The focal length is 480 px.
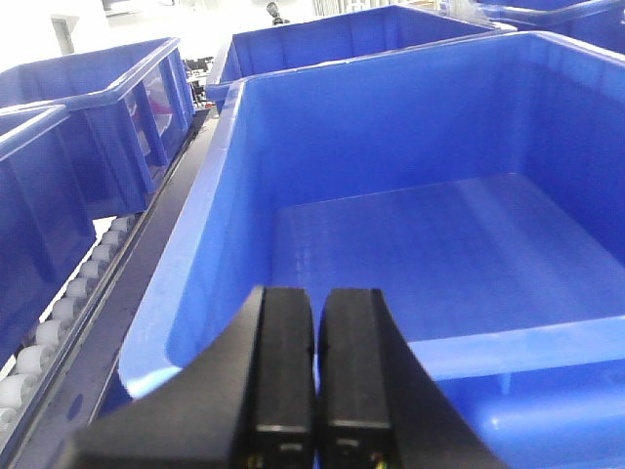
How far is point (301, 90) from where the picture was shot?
52.3 centimetres

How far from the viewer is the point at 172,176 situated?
2.463ft

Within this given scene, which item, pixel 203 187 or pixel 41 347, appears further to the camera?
pixel 41 347

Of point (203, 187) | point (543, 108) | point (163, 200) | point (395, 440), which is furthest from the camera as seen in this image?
point (163, 200)

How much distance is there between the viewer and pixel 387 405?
0.078 metres

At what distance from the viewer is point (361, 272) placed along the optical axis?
18.00 inches

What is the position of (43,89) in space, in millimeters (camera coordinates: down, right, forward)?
(-228, -472, 885)

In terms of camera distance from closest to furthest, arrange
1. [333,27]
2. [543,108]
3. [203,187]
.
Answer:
[203,187] < [543,108] < [333,27]

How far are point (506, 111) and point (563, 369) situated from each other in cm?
43.4

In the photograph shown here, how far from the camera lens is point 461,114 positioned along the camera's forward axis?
538 mm

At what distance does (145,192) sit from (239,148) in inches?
12.27

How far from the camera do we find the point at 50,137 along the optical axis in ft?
1.704

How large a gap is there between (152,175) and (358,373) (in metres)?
0.662

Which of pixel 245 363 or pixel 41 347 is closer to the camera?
pixel 245 363

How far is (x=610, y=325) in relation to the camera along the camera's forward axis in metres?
0.154

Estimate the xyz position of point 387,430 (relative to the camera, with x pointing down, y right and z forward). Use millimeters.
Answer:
(32, 13, 72)

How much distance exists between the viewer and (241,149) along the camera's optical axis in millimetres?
406

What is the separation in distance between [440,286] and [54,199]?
0.404 m

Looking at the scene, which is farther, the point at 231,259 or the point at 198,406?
the point at 231,259

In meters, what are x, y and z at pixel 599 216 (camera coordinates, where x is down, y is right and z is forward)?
(0.002, 0.260, 0.427)

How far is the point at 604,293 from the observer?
0.381 metres

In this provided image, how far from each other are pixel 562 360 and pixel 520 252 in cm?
31.9

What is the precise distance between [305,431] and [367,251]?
0.413 meters
